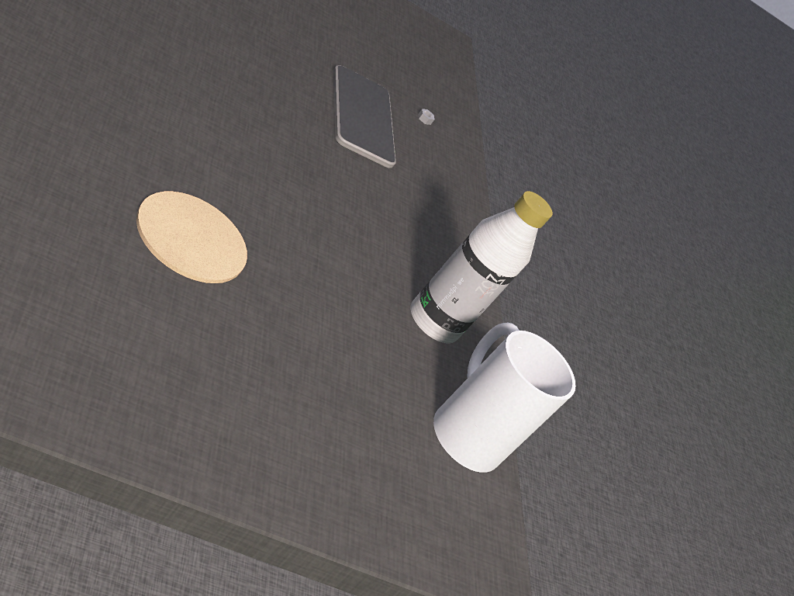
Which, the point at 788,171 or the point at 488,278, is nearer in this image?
the point at 488,278

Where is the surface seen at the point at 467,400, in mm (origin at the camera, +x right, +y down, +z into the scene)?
(56, 81, 898)

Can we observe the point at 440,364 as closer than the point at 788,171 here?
Yes

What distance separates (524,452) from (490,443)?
1.248 metres

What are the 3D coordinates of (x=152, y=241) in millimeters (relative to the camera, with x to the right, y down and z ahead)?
(-189, -43, 878)

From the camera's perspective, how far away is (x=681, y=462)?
2.407m

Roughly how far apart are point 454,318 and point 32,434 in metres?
0.407

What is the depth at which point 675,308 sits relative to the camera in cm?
288.3

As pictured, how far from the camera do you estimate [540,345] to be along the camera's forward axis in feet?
3.003

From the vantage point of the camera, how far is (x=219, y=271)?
0.900m

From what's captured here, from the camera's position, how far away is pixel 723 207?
3546mm

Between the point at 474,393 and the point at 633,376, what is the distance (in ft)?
5.612

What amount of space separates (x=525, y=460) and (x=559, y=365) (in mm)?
1223

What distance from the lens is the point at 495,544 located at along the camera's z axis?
87.5 centimetres

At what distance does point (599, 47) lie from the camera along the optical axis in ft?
12.773

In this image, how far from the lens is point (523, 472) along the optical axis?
6.820ft
